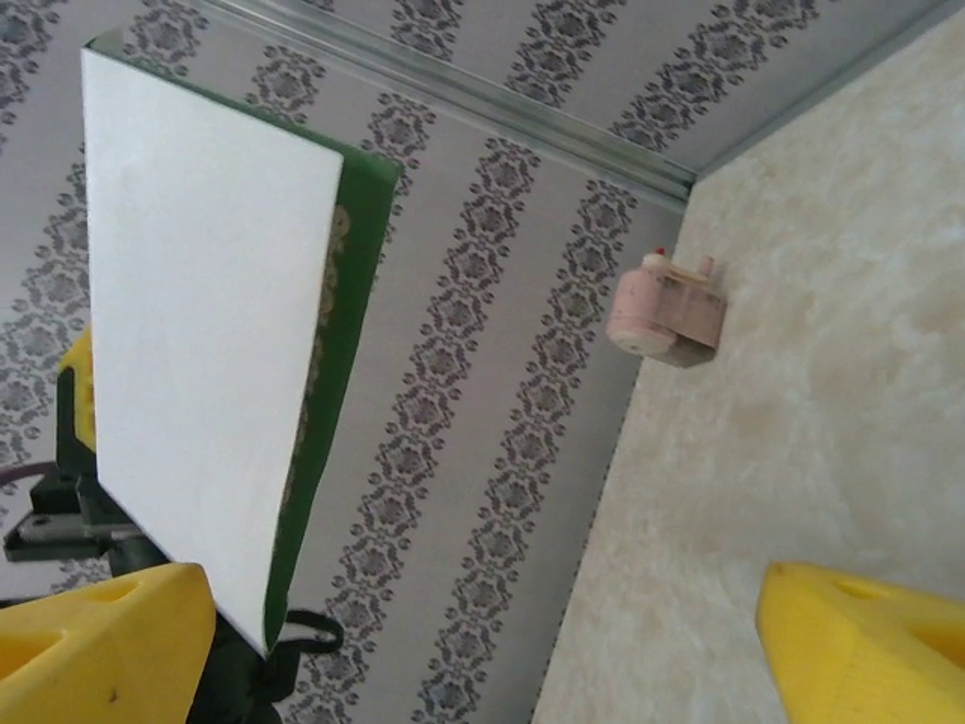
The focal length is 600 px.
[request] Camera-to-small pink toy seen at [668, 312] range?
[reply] 49.5 cm
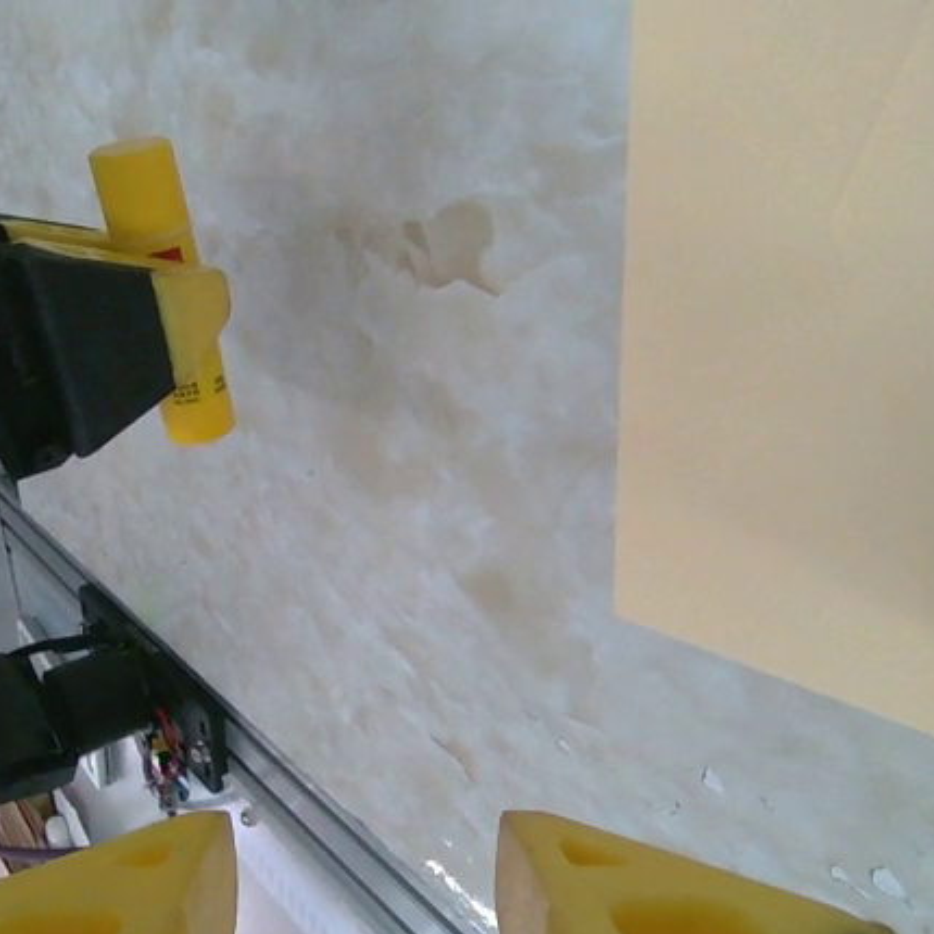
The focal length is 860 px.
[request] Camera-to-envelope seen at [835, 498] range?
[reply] 19.2 cm
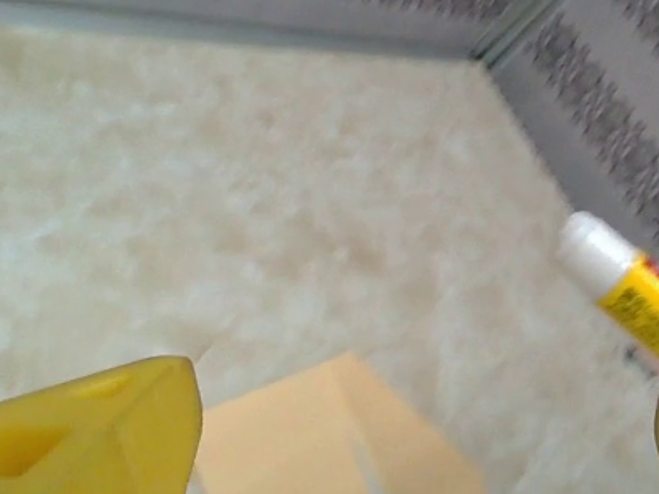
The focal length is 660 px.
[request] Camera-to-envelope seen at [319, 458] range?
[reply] 39.6 cm
